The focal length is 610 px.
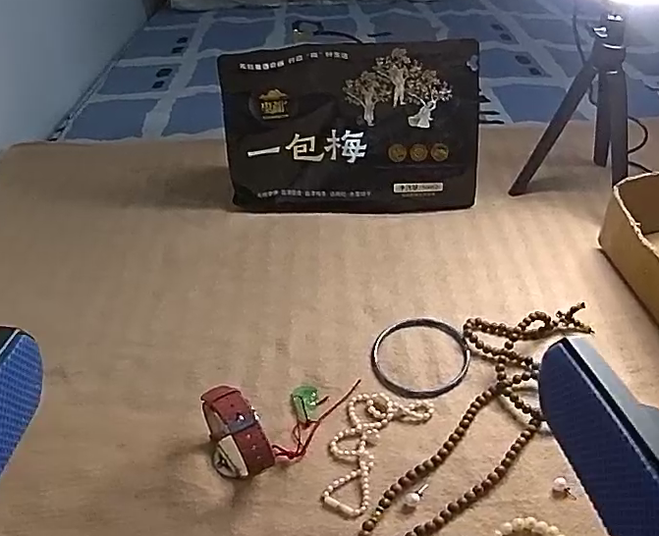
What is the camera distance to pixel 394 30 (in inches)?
40.22

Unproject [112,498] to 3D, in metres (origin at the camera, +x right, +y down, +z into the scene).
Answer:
(-0.131, 0.149, 0.345)

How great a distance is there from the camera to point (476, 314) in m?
0.47

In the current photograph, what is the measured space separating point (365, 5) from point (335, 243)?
78.9 centimetres

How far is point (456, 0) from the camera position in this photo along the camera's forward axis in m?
1.17

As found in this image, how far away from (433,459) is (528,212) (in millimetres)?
296

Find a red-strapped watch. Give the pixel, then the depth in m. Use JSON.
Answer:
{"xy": [239, 432], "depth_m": 0.333}

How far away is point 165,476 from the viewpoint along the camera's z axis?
36.0cm

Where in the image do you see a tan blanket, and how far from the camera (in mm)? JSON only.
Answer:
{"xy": [136, 293], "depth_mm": 489}

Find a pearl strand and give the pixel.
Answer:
(361, 445)

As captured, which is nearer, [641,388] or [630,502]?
[630,502]

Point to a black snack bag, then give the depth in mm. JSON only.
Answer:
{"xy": [349, 131], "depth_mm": 548}

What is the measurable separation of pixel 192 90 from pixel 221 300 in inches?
18.32

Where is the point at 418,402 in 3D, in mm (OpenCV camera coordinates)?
(61, 92, 402)

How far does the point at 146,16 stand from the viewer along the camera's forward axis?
115.5 cm

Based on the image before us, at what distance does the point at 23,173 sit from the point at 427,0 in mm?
901

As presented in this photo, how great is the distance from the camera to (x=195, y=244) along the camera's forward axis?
1.769 ft

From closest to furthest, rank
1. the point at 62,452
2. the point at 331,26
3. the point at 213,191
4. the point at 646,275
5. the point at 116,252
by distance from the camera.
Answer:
the point at 62,452 < the point at 646,275 < the point at 116,252 < the point at 213,191 < the point at 331,26

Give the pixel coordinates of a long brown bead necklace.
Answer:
(451, 451)

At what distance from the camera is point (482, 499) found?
0.34m

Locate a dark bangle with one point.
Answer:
(420, 356)

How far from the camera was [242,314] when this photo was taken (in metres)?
0.47

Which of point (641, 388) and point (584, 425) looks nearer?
point (584, 425)
